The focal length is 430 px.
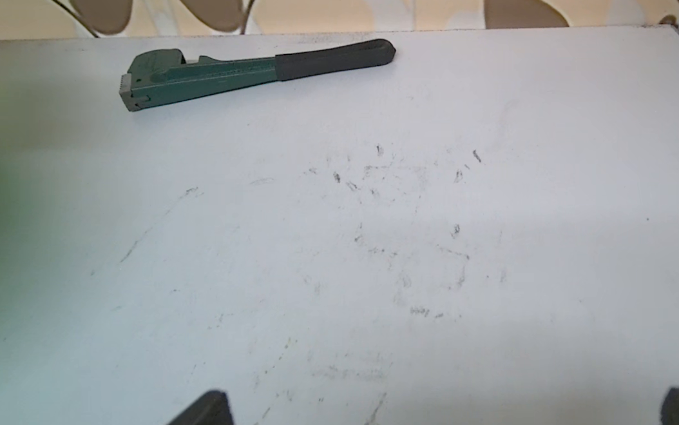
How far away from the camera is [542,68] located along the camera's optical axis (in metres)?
0.35

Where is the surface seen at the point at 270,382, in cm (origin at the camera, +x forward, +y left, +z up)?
(21.4, 2.7, -7.0)

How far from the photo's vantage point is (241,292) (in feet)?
0.83

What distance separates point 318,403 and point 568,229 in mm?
159

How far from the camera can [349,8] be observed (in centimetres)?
46.8

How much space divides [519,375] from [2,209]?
0.33 m

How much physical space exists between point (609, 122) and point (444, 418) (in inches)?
9.38

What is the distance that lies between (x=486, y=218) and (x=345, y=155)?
0.11 meters

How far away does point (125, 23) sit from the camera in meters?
0.53

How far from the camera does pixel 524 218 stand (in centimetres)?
24.6

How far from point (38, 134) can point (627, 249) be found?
42.7cm

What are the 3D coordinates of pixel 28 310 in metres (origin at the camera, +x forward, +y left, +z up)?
(0.272, 0.152, -0.044)

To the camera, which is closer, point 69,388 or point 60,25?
point 69,388

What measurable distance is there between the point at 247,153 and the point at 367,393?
0.633 feet

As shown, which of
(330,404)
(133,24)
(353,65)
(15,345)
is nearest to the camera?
(330,404)

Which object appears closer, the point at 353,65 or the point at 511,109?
the point at 511,109

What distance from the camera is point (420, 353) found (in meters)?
0.21

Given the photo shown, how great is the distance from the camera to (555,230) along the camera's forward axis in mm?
235

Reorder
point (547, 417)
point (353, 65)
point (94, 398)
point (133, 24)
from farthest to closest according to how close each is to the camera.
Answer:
point (133, 24), point (353, 65), point (94, 398), point (547, 417)

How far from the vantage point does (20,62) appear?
490 mm

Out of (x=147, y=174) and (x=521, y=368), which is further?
(x=147, y=174)

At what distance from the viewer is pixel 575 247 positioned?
22.5 cm

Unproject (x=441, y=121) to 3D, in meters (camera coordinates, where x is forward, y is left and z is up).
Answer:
(0.324, -0.080, 0.066)
